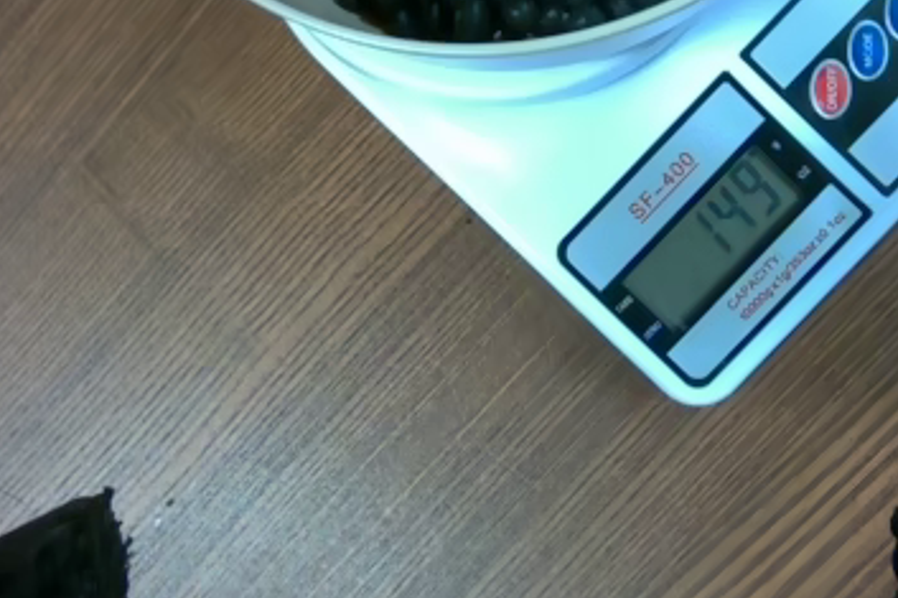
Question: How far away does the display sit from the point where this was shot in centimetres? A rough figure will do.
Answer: 22 centimetres or so.

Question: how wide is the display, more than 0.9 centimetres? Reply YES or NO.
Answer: YES

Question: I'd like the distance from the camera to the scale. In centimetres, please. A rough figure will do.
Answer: The depth is 22 centimetres.

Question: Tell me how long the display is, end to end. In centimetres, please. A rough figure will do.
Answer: About 5 centimetres, I think.

